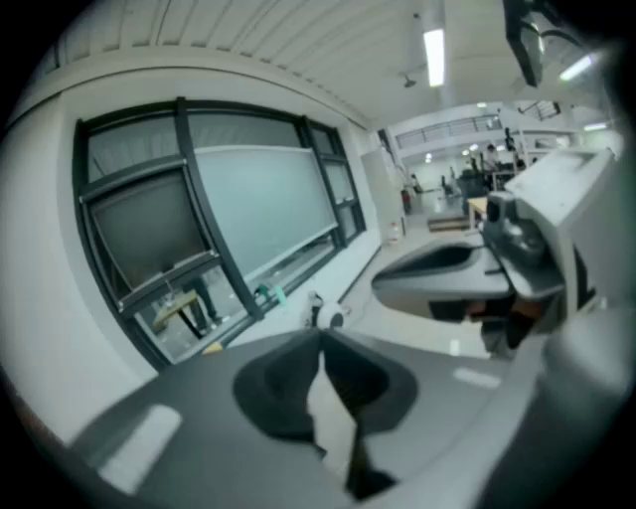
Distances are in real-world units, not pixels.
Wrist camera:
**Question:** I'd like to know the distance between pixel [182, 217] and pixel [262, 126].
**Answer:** 1.41 m

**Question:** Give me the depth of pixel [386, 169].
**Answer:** 2.27 m

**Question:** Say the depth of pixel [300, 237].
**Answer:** 1.75 m

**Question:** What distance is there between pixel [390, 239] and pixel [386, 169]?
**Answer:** 1.26 m

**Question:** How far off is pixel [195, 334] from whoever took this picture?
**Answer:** 1.46 m

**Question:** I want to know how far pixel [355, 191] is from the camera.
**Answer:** 2.72 m

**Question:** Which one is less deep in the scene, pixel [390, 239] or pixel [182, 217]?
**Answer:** pixel [182, 217]

